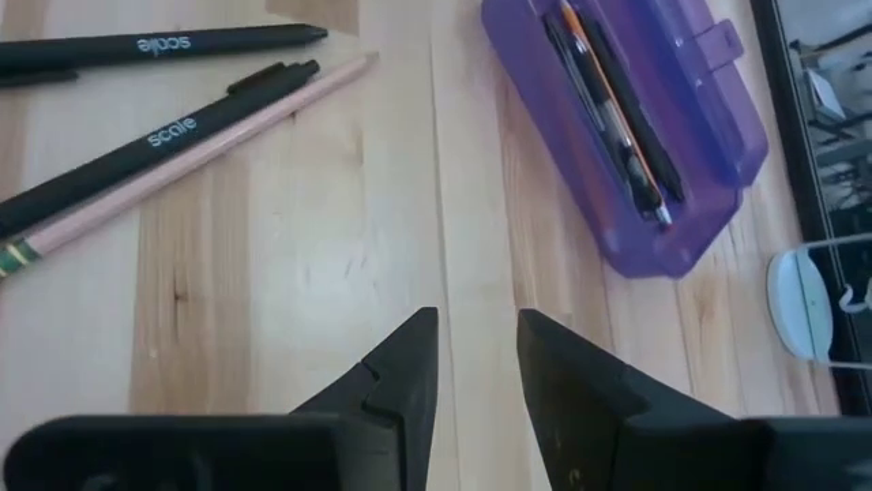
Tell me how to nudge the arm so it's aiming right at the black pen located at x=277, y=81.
Left: 0.082 m; up: 0.057 m
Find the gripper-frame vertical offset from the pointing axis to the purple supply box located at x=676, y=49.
Up: 0.080 m
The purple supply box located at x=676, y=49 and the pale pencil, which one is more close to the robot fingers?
The pale pencil
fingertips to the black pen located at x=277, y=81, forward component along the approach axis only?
0.113 m
